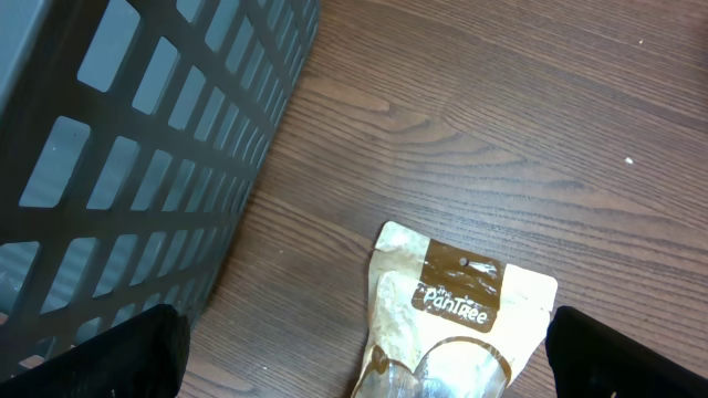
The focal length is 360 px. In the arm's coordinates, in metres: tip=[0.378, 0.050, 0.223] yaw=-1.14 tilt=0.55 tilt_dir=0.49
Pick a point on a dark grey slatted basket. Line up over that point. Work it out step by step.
Dark grey slatted basket: pixel (144, 104)
Going straight down, the gripper lands at: (363, 262)
Gap right in the image ≈ -0.075 m
Gap up in the image ≈ 0.070 m
Image right, in the arm's axes = (cos(yaw), sin(yaw)) = (cos(-1.14), sin(-1.14)) = (0.418, -0.909)
Image up, in the arm's axes = (-sin(yaw), cos(yaw)) = (0.909, 0.418)
Move = gap right × image right + gap up × image up = -0.075 × (0.418, -0.909) + 0.070 × (0.909, 0.418) = (0.032, 0.097) m
Goal = tip + move = (0.378, 0.050) + (0.032, 0.097) = (0.410, 0.147) m
Distance to move = √(0.032² + 0.097²) = 0.102 m
Lined up to begin with (within 0.02 m)? 0.102 ≥ 0.02, so no
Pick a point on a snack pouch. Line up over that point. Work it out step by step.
Snack pouch: pixel (460, 305)
Going straight down, the gripper lands at: (363, 262)
Gap right in the image ≈ 0.081 m
Gap up in the image ≈ -0.034 m
Image right, in the arm's axes = (cos(yaw), sin(yaw)) = (cos(-1.14), sin(-1.14)) = (0.418, -0.909)
Image up, in the arm's axes = (-sin(yaw), cos(yaw)) = (0.909, 0.418)
Move = gap right × image right + gap up × image up = 0.081 × (0.418, -0.909) + (-0.034) × (0.909, 0.418) = (0.003, -0.088) m
Goal = tip + move = (0.378, 0.050) + (0.003, -0.088) = (0.381, -0.038) m
Distance to move = √(0.003² + (-0.088)²) = 0.088 m
Lined up to begin with (within 0.02 m)? 0.088 ≥ 0.02, so no
